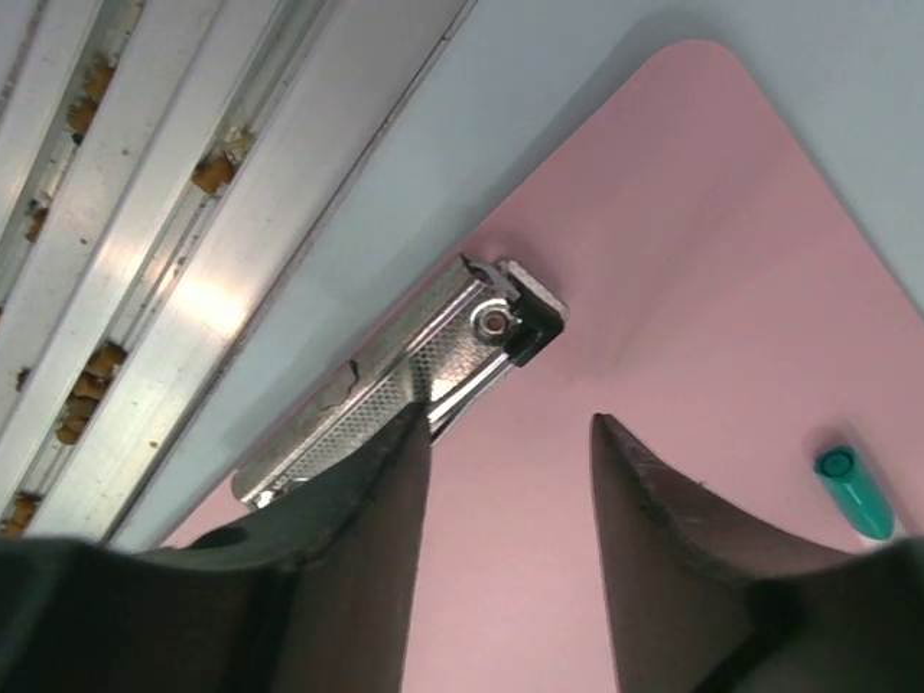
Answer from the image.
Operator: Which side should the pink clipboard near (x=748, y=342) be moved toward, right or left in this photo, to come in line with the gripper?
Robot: left
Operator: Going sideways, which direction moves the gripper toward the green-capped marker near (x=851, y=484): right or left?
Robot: right
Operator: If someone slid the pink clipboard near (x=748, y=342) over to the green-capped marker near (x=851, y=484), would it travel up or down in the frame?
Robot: down
